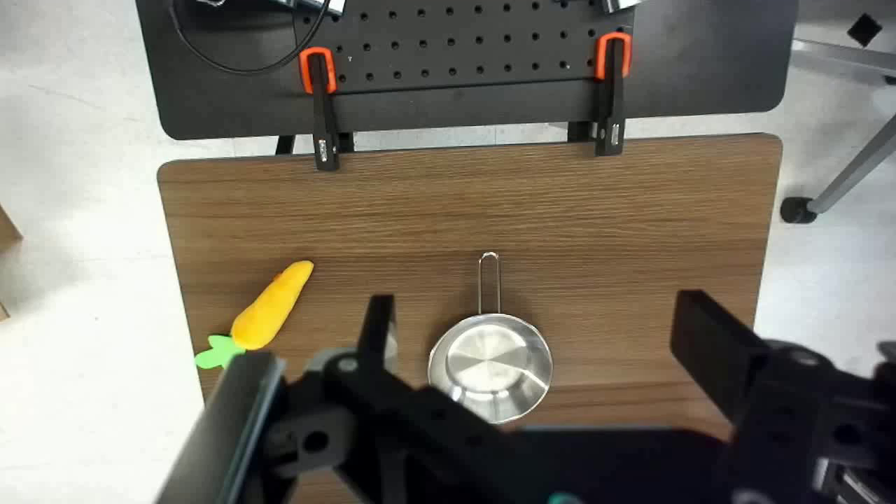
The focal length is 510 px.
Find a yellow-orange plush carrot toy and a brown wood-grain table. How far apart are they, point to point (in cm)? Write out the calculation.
Yellow-orange plush carrot toy: pixel (271, 311), depth ≈ 50.6 cm
Brown wood-grain table: pixel (630, 210), depth ≈ 53.3 cm
Offset across the image ≈ 37.7 cm
Depth offset = 53.3 − 50.6 = 2.7 cm
Distance = √(offset across the image² + depth offset²) = √(37.7² + 2.7²) = 37.8 cm
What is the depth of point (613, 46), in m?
0.439
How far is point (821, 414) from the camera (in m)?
0.091
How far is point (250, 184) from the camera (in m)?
0.515
